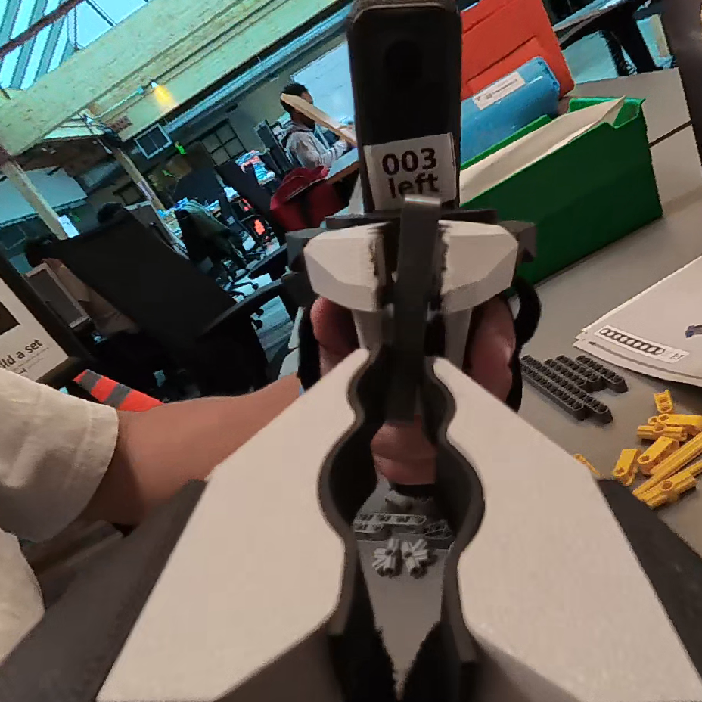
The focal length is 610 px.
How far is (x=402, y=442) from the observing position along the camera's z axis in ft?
0.810

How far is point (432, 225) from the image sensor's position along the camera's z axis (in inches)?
5.40

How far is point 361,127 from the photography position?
27.5 centimetres

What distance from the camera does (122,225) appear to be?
1664mm

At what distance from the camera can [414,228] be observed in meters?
0.138

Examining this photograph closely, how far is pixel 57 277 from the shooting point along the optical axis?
3177mm

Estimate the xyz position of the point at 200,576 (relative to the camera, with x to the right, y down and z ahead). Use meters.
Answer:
(-0.019, 0.030, 0.078)

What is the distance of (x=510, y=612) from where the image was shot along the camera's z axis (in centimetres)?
6.9

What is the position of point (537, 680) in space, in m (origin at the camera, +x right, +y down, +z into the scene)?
(0.021, 0.036, 0.060)

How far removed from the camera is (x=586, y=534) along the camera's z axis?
8.0 centimetres

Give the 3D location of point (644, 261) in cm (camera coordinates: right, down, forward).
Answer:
(24.7, -7.2, 49.5)

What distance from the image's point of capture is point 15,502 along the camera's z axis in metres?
0.436
